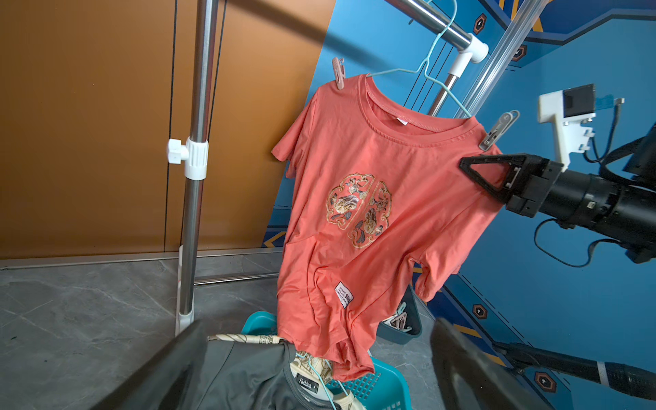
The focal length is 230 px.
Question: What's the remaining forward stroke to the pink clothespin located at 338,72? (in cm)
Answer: Close to 42.0 cm.

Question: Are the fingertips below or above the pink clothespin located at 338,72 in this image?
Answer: In the image, the fingertips are below the pink clothespin located at 338,72.

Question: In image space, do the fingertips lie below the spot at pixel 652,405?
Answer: No.

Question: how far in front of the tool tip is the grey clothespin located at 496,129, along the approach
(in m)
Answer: Around 0.279 m to go.

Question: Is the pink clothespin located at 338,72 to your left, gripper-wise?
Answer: no

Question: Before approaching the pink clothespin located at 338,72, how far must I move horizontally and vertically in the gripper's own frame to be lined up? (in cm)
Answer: Move the gripper 3.2 cm right and 9.5 cm up.

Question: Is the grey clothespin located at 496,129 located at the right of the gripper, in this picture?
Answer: yes

